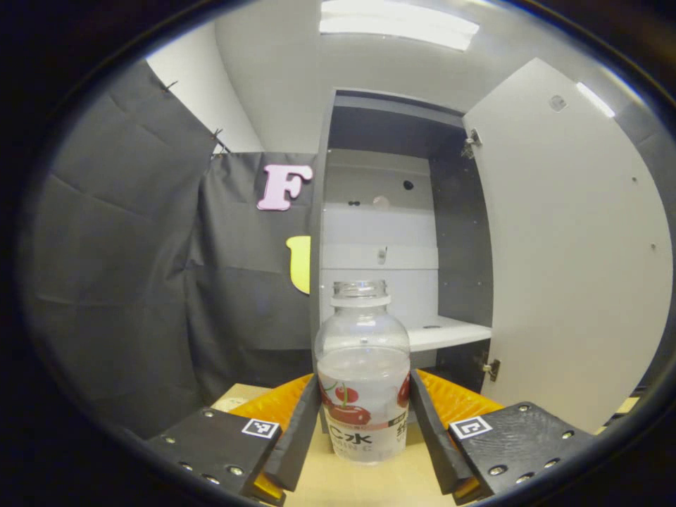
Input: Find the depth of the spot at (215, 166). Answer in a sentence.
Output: The camera sees the spot at (215, 166) at a depth of 1.056 m.
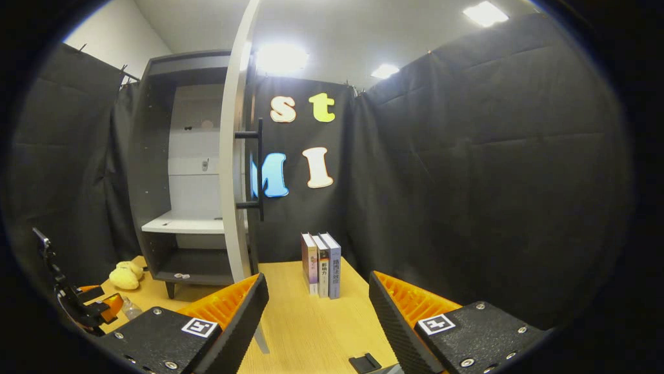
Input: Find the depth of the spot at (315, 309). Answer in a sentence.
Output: The camera sees the spot at (315, 309) at a depth of 0.613 m.
